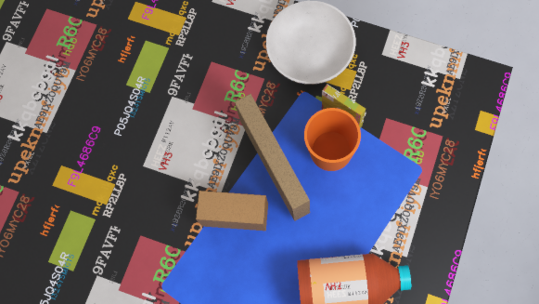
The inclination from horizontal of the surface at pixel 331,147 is 0°.
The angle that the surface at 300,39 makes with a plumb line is 90°.
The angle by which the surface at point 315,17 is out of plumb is 47°.
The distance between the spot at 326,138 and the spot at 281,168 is 0.124 m.
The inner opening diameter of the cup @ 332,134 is 0.066 m.
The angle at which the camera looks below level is 75°.
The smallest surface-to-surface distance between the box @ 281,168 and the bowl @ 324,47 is 0.061 m.
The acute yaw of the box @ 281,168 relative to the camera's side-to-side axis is 62°.
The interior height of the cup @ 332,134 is 0.077 m.
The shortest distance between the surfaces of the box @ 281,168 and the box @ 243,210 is 0.020 m.
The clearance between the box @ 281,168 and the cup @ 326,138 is 0.031 m.
